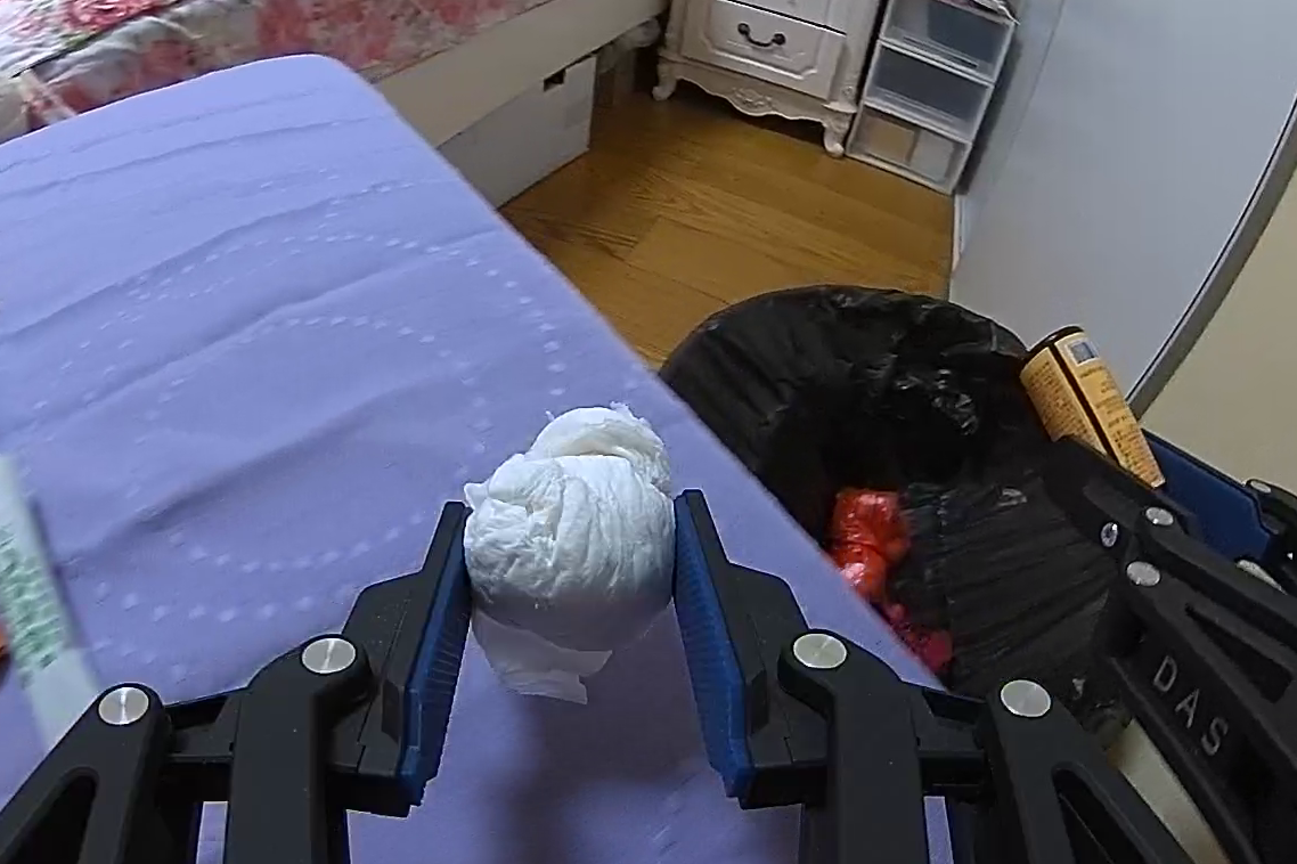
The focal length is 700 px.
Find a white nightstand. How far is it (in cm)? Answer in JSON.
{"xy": [774, 7], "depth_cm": 151.8}
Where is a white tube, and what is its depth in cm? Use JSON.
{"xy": [58, 676], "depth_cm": 10.9}
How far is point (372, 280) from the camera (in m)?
0.22
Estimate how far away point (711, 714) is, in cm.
7.6
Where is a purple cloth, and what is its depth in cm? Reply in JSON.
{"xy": [267, 326], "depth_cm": 20.4}
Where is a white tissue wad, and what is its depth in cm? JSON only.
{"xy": [571, 531], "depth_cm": 9.8}
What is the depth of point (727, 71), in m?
1.68
